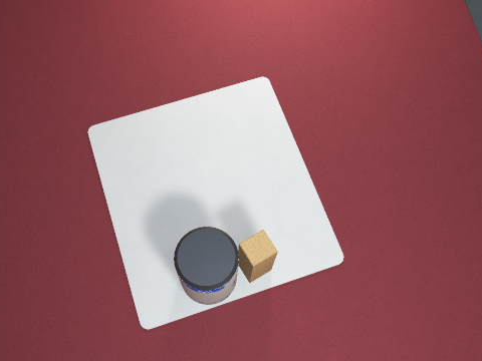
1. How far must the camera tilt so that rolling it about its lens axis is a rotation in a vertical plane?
roughly 68 deg
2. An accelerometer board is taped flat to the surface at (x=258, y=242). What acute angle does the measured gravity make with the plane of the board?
roughly 90 deg
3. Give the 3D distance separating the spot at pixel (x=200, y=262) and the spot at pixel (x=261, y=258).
roughly 7.1cm
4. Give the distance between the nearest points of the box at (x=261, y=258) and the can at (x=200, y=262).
roughly 0.5cm
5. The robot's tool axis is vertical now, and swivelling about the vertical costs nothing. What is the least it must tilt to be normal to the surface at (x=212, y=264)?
roughly 0 deg
